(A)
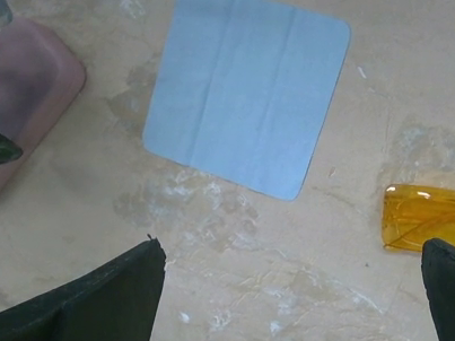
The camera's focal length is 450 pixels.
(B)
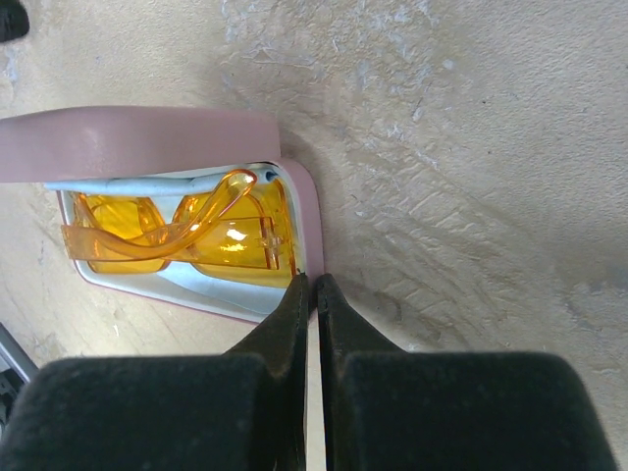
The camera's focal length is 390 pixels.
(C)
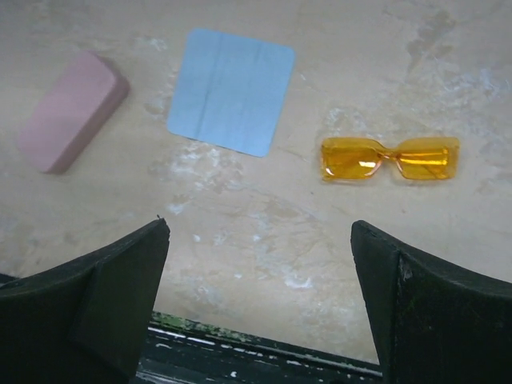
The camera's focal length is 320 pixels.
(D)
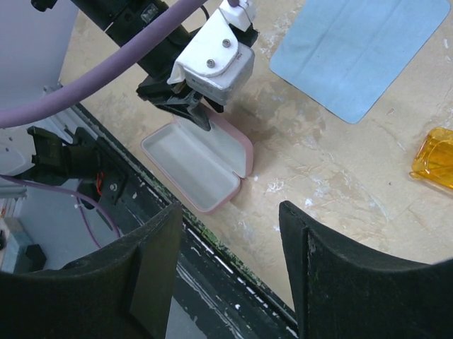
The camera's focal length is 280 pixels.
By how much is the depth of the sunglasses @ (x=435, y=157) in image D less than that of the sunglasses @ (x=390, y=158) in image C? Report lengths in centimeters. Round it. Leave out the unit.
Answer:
10
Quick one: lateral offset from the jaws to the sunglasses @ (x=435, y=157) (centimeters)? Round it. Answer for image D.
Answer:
right by 19
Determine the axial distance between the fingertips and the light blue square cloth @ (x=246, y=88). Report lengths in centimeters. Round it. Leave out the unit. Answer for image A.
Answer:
19
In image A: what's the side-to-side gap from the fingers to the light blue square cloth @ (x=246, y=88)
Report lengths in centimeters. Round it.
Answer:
left by 3
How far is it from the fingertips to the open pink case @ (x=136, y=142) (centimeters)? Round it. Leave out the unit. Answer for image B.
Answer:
8
